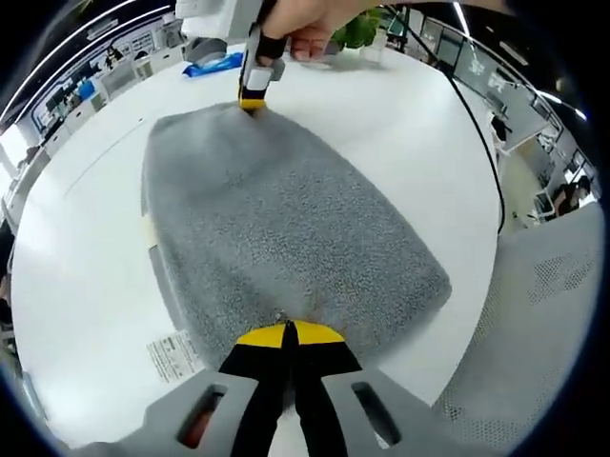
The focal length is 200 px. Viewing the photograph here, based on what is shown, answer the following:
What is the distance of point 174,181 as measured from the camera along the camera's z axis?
0.160 m

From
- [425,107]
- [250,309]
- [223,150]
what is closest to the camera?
[250,309]

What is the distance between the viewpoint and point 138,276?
0.440 feet

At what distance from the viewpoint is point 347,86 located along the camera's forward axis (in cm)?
31.8

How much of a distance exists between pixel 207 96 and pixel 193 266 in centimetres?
33.9

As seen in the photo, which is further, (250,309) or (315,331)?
(250,309)

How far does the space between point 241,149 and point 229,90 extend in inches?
9.47

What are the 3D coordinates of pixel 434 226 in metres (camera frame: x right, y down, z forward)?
(0.134, -0.006, 0.166)

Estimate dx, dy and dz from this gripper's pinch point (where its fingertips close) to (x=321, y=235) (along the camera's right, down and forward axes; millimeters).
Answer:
(18, -48, 9)

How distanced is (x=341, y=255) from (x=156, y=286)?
0.479 feet

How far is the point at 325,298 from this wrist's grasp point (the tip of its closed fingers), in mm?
23

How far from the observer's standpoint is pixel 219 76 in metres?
0.355

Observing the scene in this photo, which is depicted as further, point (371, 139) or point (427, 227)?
point (371, 139)

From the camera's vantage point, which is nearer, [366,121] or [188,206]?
[188,206]

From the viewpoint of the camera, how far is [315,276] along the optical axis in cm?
12.2

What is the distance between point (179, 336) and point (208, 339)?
0.104 feet

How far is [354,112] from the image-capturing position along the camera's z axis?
0.843ft

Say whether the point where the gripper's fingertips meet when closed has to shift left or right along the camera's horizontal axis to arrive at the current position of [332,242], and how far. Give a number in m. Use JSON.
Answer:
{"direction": "right", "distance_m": 0.025}

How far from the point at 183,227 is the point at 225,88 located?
0.334 meters

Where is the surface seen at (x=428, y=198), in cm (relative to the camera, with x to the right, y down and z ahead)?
(14.0, -3.6, 18.2)

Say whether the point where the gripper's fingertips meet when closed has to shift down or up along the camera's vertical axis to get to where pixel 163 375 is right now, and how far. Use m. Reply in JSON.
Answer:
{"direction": "down", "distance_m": 0.058}

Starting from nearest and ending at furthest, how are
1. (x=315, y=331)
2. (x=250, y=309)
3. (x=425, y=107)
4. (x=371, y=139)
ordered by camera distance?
(x=315, y=331) → (x=250, y=309) → (x=371, y=139) → (x=425, y=107)

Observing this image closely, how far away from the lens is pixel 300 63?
39.1cm

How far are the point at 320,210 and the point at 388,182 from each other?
97 millimetres

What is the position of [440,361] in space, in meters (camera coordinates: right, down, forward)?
(0.116, 0.104, 0.106)

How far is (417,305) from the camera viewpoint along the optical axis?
11.4cm

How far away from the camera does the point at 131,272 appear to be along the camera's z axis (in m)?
0.135
